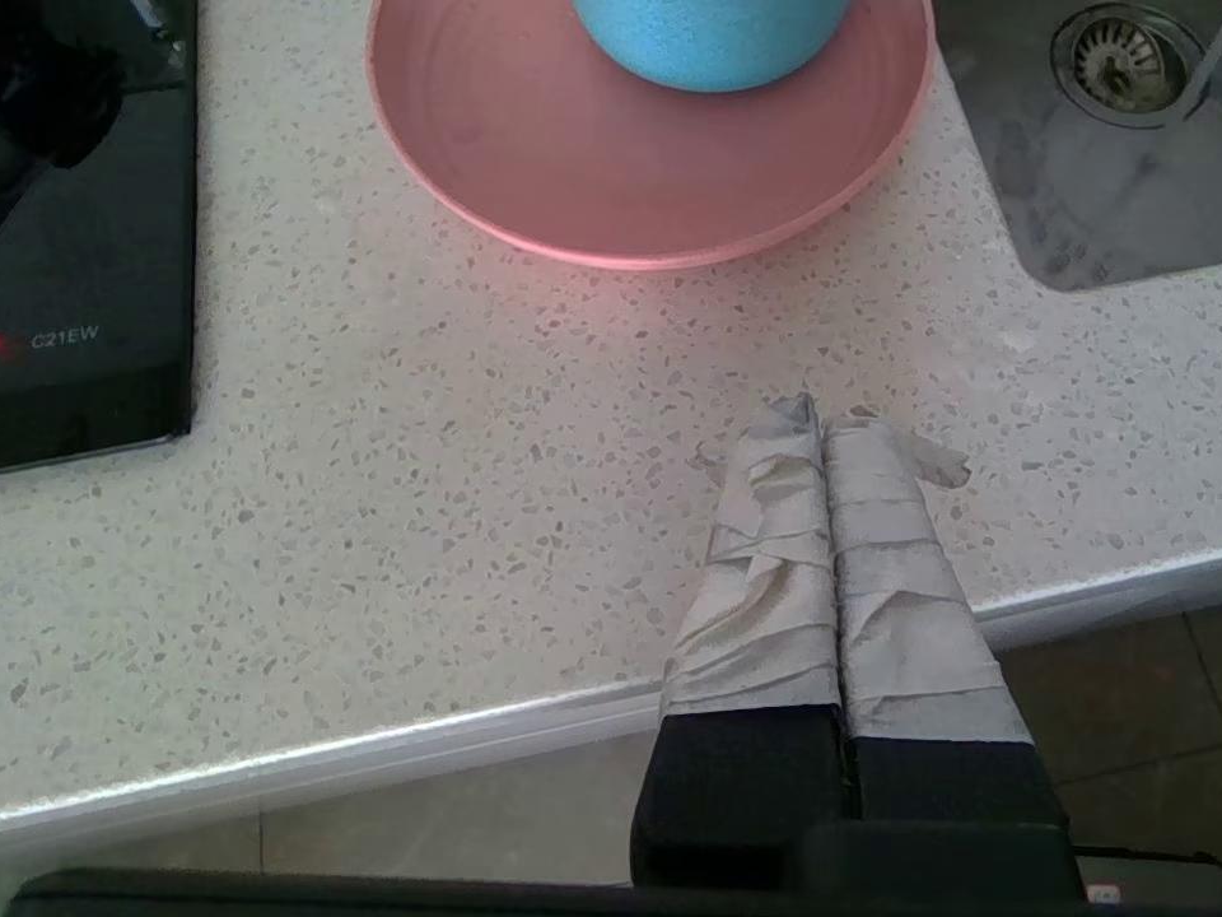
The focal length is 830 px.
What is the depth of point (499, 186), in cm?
27.7
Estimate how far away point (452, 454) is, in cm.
26.4
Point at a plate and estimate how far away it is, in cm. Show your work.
Position in the image: (628, 166)
Opposite edges: (387, 135), (904, 135)
Span in the image = 904 - 387 = 517 px
Real span ~ 16.4 cm
Distance from the camera = focal length * real span / span in the image = 830 * 16.4 / 517 = 26.3 cm
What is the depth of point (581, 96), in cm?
30.1
